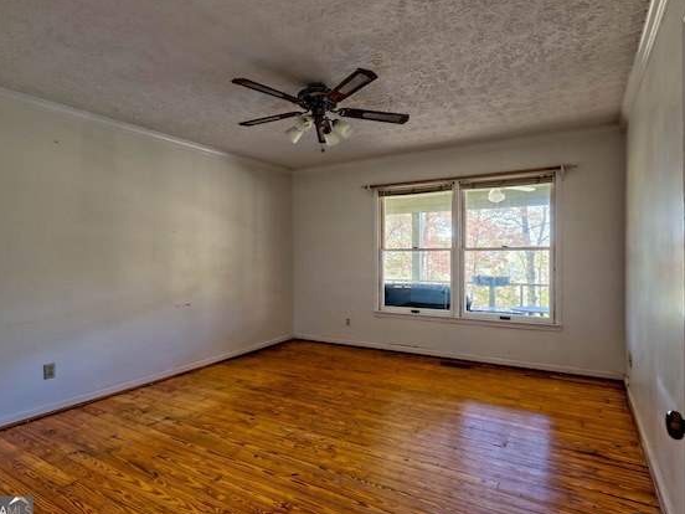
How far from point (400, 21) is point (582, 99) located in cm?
201

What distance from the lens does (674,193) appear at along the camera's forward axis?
1634 mm

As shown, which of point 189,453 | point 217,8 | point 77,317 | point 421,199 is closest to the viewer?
point 217,8

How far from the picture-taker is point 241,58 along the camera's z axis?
8.13 feet

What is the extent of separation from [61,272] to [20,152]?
0.98m

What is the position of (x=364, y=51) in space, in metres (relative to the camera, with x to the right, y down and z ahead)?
(0.14, -1.28, 2.38)

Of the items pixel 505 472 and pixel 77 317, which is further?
pixel 77 317

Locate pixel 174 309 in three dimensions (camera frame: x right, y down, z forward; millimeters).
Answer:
(-1804, 568, 4148)

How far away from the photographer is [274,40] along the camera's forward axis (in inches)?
89.1

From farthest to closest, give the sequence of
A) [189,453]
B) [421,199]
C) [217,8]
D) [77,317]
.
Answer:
[421,199] > [77,317] > [189,453] > [217,8]

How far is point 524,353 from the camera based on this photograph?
419 cm

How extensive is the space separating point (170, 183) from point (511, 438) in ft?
12.9

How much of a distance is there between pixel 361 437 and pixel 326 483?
22.4 inches

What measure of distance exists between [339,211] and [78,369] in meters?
3.45

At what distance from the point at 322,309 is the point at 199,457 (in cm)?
329

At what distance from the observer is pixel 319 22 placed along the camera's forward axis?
2.10 meters

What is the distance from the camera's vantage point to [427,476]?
217cm

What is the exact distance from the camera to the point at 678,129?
5.17 feet

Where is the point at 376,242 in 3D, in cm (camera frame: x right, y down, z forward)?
(46, -19, 515)

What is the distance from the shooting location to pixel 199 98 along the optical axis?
3.09 m

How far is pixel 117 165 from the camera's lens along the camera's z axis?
364cm

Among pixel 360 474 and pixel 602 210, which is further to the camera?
pixel 602 210

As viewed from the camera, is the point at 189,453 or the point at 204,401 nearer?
the point at 189,453
